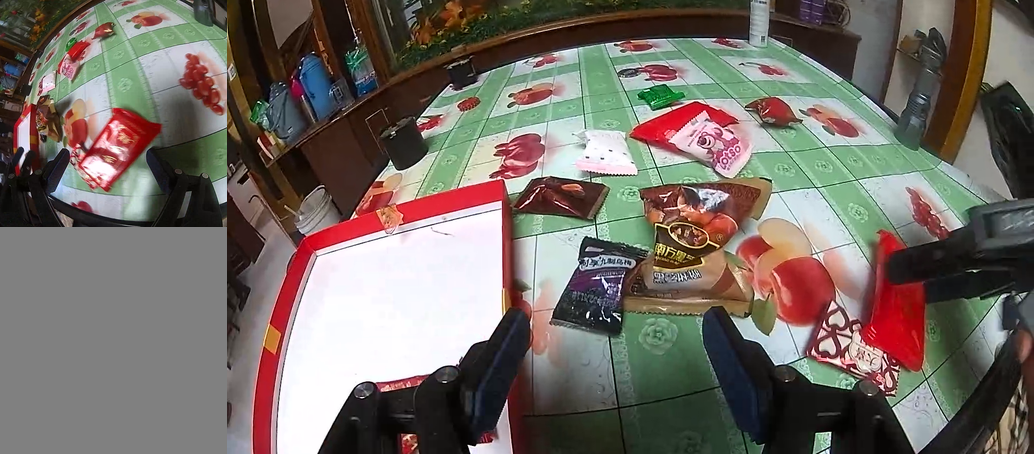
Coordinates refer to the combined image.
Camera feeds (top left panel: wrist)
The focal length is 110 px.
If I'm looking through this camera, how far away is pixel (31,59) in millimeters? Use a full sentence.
From where the picture was taken, pixel (31,59) is about 1017 mm away.
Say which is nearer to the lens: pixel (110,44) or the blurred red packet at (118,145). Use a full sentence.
Comparing pixel (110,44) with the blurred red packet at (118,145), the nearer to the camera is the blurred red packet at (118,145).
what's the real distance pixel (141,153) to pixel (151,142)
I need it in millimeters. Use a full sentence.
The direct distance between pixel (141,153) and pixel (151,142) works out to 17 mm.
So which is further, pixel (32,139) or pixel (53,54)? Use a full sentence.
Of pixel (32,139) and pixel (53,54), the one farther from the camera is pixel (53,54).
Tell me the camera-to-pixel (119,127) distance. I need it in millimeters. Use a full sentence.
From the viewpoint of this photo, pixel (119,127) is 121 mm away.
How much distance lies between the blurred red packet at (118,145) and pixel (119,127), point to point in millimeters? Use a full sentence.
distance from the blurred red packet at (118,145) to pixel (119,127) is roughly 20 mm
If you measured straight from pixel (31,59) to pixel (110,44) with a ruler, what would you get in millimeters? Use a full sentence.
The distance from pixel (31,59) to pixel (110,44) is 1528 mm.
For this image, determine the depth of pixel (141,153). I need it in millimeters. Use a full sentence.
From the lens, pixel (141,153) is about 114 mm away.
